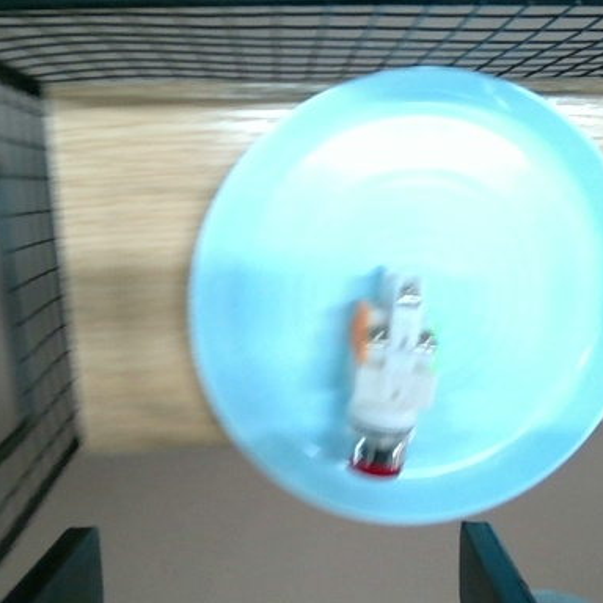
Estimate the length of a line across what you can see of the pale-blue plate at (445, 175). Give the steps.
True span ~ 17.7 cm
Edge pixels: (416, 68), (416, 523)
Span in the image = 523 - 68 = 455 px
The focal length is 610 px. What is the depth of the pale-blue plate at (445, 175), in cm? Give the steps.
Distance = focal length * true span / span in the image = 610 * 17.7 / 455 = 23.7 cm
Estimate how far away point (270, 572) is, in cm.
46.0
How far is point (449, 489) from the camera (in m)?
0.255
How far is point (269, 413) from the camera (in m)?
0.249
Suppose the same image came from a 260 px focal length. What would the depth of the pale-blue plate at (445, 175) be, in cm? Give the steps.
Distance = focal length * true span / span in the image = 260 * 17.7 / 455 = 10.1 cm
